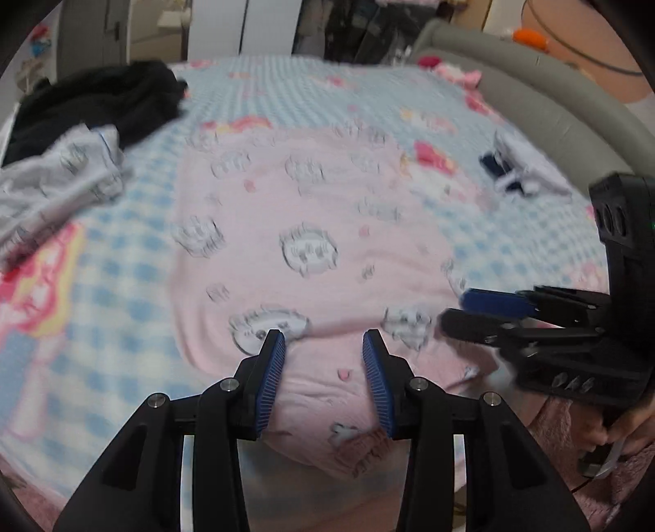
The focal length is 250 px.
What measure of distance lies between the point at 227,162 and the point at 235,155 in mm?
15

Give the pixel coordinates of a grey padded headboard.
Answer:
[552, 94]

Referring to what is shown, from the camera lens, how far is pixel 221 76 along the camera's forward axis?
0.600 metres

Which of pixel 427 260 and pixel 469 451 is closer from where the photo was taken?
pixel 469 451

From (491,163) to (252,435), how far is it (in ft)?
1.879

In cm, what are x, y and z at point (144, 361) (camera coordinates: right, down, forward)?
(-9.1, 4.6, 10.2)

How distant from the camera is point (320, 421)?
10.2cm

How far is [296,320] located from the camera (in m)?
0.138

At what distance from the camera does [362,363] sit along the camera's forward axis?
126 mm

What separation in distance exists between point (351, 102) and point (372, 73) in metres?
0.542

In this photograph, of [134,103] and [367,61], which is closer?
[134,103]

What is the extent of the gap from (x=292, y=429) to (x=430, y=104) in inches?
33.49

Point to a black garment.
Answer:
[94,98]

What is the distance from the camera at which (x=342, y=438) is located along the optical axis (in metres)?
0.098

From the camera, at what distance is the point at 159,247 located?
151mm

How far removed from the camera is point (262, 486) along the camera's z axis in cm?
8.1

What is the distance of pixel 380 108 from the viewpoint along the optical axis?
52.7 centimetres

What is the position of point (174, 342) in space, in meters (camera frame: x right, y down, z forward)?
(-0.077, 0.037, 0.114)

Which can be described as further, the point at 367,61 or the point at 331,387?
the point at 367,61

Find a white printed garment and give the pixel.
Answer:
(57, 179)
